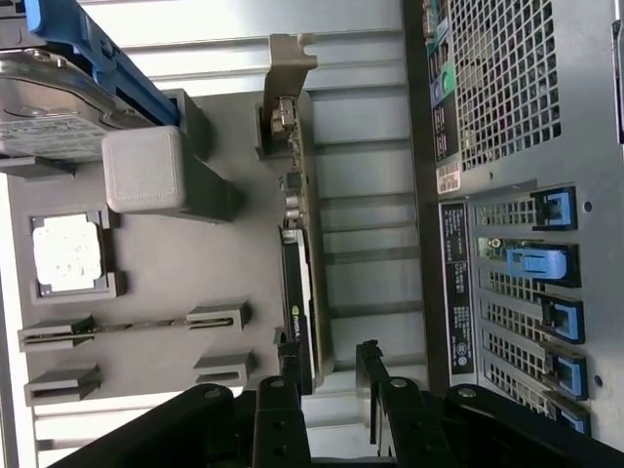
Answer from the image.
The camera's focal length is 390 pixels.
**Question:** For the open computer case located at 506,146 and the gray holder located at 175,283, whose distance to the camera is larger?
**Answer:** gray holder

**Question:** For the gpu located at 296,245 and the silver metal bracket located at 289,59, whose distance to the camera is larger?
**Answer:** gpu

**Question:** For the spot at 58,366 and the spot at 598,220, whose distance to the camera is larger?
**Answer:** spot at 58,366

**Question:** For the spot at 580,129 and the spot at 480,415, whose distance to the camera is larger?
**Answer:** spot at 580,129

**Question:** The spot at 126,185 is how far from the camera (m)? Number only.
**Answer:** 0.131

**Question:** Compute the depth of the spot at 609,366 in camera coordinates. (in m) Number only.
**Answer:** 0.123

